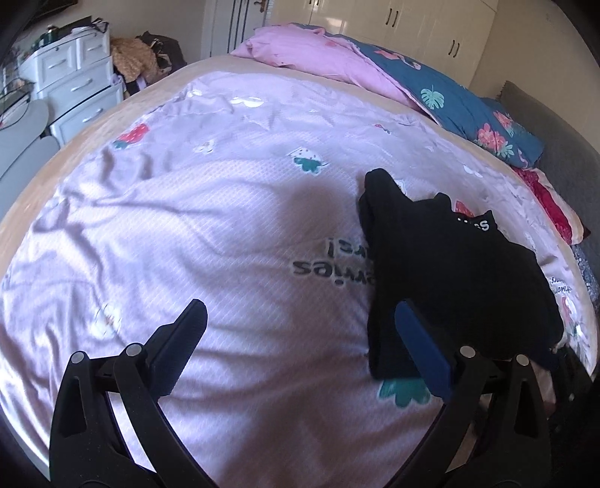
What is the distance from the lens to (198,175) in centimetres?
23.9

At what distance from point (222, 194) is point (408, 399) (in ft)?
0.88

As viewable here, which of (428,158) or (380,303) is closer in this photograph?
(380,303)

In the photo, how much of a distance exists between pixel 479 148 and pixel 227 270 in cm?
122.1

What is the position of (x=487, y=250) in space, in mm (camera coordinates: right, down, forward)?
(299, 19, 277)

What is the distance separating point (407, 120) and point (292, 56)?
63.7cm

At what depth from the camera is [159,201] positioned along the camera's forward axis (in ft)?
0.68

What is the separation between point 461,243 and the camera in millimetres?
270

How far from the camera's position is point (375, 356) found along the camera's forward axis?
0.16 metres

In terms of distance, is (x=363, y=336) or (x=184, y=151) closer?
(x=363, y=336)

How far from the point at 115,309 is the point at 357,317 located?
21.1 cm

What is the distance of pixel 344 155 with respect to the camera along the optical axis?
34.7 cm

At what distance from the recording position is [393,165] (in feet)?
1.23

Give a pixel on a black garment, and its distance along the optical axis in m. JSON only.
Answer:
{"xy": [450, 270], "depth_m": 0.229}

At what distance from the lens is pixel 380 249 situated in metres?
0.22

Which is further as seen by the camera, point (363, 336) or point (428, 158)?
point (428, 158)

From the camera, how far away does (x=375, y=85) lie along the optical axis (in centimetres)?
83.5

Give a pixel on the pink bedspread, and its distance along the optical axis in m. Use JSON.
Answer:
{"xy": [210, 233], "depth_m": 0.208}

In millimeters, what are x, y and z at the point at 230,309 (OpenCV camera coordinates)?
(-54, 55, 170)
